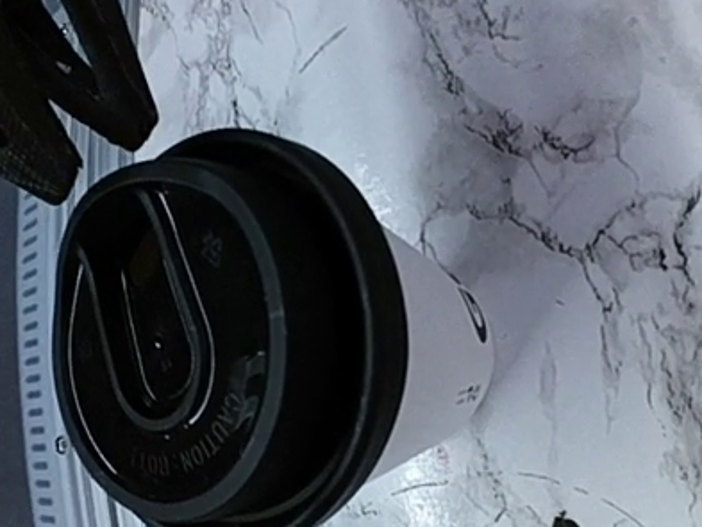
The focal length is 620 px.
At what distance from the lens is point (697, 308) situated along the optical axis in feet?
0.566

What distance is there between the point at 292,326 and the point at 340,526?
155 millimetres

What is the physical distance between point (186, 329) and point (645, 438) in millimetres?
146

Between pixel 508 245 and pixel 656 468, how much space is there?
0.091 meters

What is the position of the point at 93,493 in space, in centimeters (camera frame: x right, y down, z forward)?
(-14.0, 12.4, 29.9)

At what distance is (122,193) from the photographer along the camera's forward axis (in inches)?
4.56

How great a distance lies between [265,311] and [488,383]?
0.118m

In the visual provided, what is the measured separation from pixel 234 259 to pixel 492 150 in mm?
135

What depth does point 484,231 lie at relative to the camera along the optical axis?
213 mm

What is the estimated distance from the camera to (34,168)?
0.110 metres

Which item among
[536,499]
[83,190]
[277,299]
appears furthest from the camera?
[83,190]

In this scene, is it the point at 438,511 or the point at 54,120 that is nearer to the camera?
the point at 54,120

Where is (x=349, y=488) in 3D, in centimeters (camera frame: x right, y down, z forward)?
(-0.1, 3.9, 10.2)

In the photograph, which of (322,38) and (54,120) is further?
(322,38)

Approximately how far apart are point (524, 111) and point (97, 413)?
6.72 inches

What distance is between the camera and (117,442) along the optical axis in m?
0.116

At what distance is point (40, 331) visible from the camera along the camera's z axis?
0.342m

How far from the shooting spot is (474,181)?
217 millimetres

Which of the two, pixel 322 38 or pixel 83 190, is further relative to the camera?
pixel 83 190

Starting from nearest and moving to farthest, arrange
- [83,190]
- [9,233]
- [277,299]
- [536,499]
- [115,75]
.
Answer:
[277,299] → [115,75] → [536,499] → [83,190] → [9,233]

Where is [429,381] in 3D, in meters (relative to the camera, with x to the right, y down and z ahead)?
(0.017, 0.026, 0.134)

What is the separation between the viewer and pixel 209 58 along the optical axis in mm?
299

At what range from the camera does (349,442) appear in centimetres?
10.1
